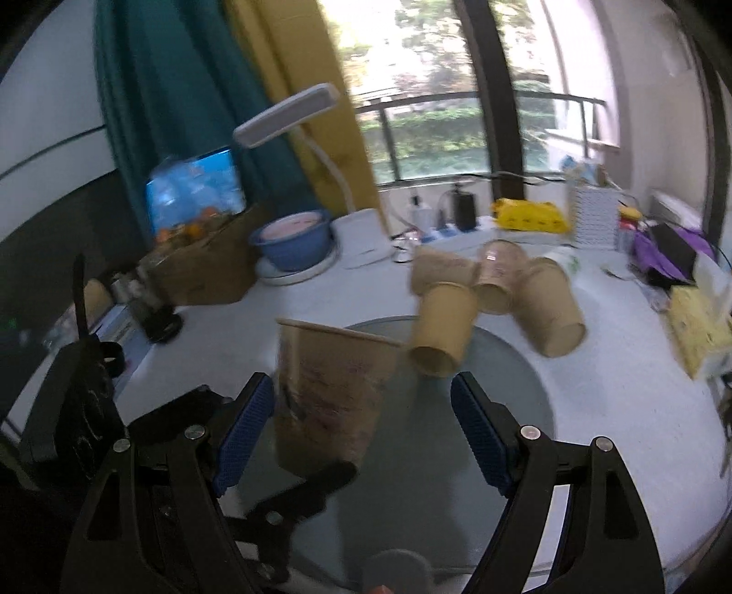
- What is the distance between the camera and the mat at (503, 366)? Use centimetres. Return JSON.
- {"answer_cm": 25.9}
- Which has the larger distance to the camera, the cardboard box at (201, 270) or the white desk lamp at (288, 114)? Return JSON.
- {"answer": "cardboard box"}
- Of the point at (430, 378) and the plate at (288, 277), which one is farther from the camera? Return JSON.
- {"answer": "plate at (288, 277)"}
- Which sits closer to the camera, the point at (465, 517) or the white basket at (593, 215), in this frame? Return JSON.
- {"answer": "point at (465, 517)"}
